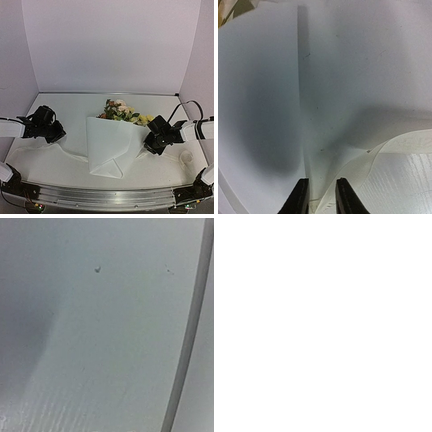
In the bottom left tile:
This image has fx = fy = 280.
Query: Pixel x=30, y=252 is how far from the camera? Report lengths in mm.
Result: Roughly 145 mm from the viewpoint.
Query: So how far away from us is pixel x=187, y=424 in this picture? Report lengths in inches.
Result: About 8.4 in from the camera.
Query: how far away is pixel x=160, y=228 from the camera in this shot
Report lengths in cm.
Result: 19.4 cm or so.
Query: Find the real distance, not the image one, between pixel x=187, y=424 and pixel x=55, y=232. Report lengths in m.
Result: Around 0.178 m.
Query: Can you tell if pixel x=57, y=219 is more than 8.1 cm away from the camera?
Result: yep
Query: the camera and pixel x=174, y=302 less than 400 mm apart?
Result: yep
